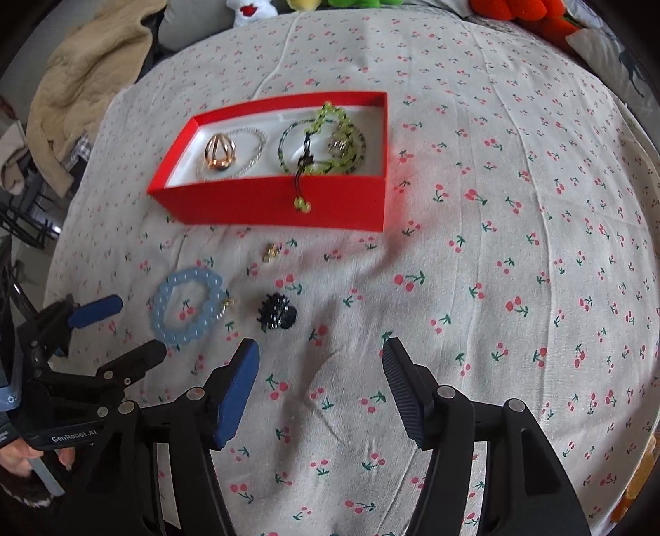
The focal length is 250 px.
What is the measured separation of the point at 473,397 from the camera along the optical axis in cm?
12.0

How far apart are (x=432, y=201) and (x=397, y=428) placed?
15.4 cm

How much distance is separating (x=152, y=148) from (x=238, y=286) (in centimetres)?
28.6

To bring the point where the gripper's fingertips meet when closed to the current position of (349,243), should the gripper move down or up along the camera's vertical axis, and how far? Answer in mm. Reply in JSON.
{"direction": "up", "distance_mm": 60}

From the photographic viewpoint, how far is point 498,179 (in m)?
0.16

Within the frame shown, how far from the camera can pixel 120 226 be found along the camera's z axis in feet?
0.76

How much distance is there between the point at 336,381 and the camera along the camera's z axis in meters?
0.14

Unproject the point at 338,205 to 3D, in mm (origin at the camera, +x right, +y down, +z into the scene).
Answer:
(10, -44, 151)

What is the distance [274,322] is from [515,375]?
0.534 ft

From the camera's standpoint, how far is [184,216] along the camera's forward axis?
0.20m

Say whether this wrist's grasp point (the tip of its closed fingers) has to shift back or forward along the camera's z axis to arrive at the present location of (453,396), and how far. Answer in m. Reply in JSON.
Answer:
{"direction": "back", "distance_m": 0.060}

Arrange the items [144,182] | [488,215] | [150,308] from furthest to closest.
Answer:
[144,182] > [150,308] > [488,215]

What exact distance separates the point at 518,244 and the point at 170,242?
11.46 inches

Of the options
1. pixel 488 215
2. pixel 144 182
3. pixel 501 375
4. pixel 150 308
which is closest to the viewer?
pixel 501 375

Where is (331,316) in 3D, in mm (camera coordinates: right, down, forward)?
(5, 24, 160)

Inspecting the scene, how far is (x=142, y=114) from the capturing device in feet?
1.15

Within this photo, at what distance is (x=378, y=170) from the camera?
0.15 m

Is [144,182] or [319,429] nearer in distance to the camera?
[319,429]

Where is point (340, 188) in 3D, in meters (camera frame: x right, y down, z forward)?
(0.010, -0.050, 0.134)

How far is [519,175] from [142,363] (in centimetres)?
32.2

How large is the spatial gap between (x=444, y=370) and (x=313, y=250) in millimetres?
118

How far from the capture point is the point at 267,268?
18.0 centimetres

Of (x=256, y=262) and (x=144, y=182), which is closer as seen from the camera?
(x=256, y=262)

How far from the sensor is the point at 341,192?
0.14 metres

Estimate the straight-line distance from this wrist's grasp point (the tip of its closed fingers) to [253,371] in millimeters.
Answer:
42

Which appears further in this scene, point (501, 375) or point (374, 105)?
point (374, 105)

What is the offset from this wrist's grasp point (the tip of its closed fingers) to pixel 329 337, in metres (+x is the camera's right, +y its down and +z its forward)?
(0.003, 0.000, 0.026)
